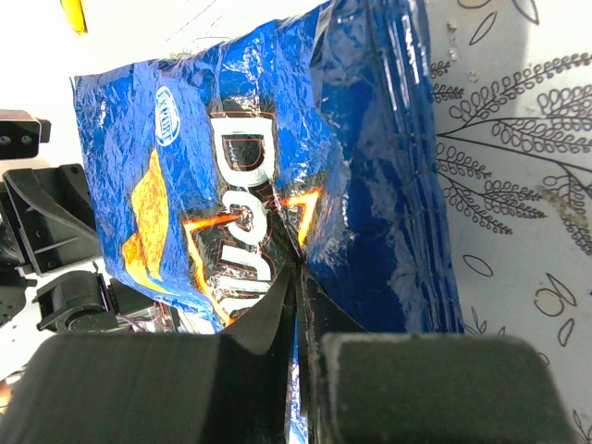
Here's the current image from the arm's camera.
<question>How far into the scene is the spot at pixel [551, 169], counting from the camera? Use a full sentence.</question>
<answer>Seen from the camera, the spot at pixel [551, 169] lies at a depth of 2.7 in.</answer>
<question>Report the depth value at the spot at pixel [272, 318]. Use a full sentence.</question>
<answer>The camera sees the spot at pixel [272, 318] at a depth of 3.4 in.</answer>
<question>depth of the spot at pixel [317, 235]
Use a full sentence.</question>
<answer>The spot at pixel [317, 235] sits 4.6 in from the camera.</answer>
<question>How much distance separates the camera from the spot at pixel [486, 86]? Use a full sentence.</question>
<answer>The depth of the spot at pixel [486, 86] is 3.0 in.</answer>
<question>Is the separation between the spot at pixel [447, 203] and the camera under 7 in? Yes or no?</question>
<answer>Yes.</answer>
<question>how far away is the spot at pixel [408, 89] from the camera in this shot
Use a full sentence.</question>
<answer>Relative to the camera, the spot at pixel [408, 89] sits at a depth of 3.5 in.</answer>
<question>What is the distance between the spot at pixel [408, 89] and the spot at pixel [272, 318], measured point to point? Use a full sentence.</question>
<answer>The actual distance between the spot at pixel [408, 89] and the spot at pixel [272, 318] is close to 2.5 in.</answer>
